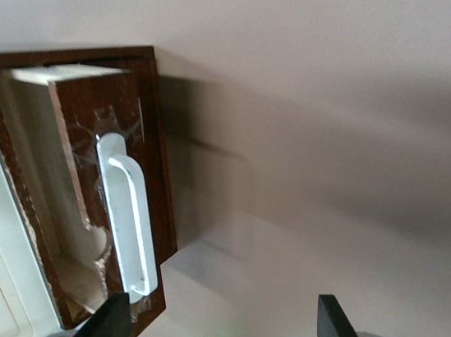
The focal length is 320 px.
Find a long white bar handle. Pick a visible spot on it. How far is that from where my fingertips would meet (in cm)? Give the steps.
Where the fingertips would meet: at (221, 283), depth ≈ 16.3 cm
Long white bar handle: at (127, 221), depth ≈ 34.2 cm
Forward = object depth - fingertip depth = 34.2 - 16.3 = 17.9 cm
Right of the fingertips ≈ -11.4 cm
Down from the fingertips ≈ -0.9 cm
Total distance = √(forward² + right² + down²) = √(17.9² + (-11.4)² + (-0.9)²) = 21.2 cm
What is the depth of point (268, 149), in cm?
38.9
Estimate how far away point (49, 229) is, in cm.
38.2
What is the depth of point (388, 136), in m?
0.305
